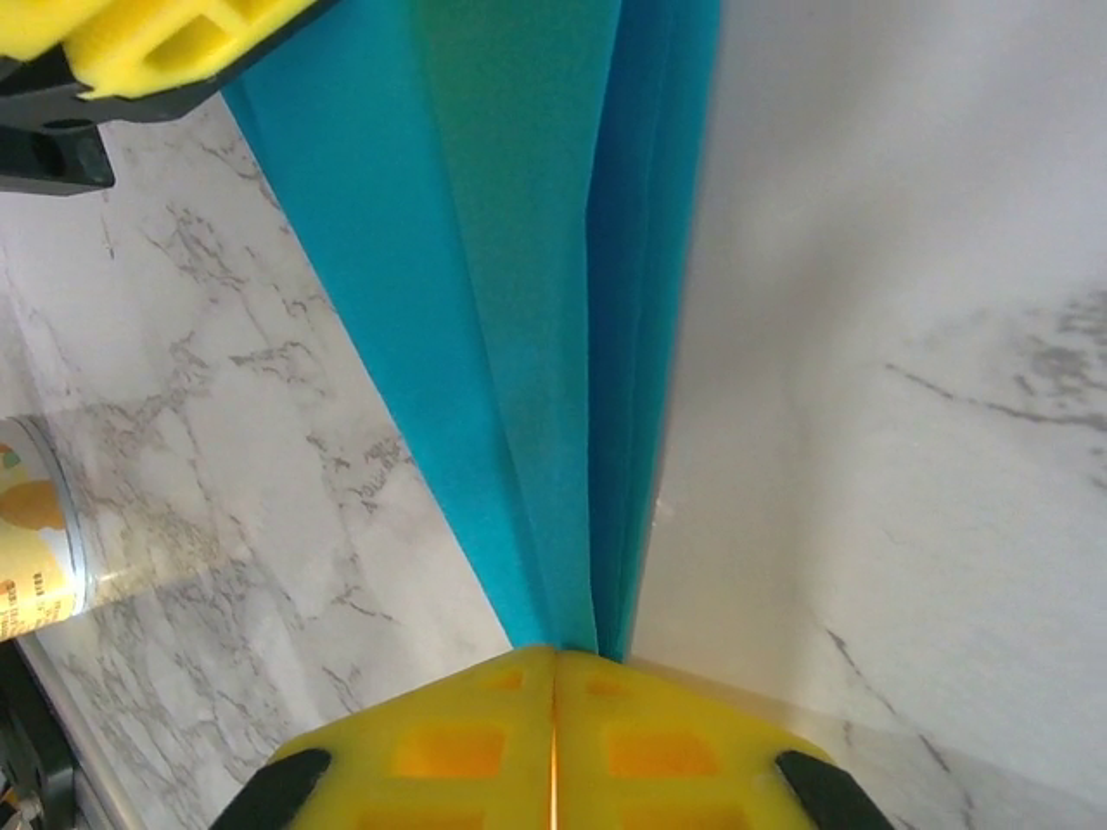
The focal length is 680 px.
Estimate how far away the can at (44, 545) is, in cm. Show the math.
Actual span ≈ 6.2 cm
Edges: (44, 438), (44, 625)
Apparent span = 625 - 438 = 187 px
Distance from the camera = focal length · actual span / apparent span = 680 · 6.2 / 187 = 22.5 cm
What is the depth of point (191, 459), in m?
0.157
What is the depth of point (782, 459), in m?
0.070
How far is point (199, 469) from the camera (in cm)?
15.6
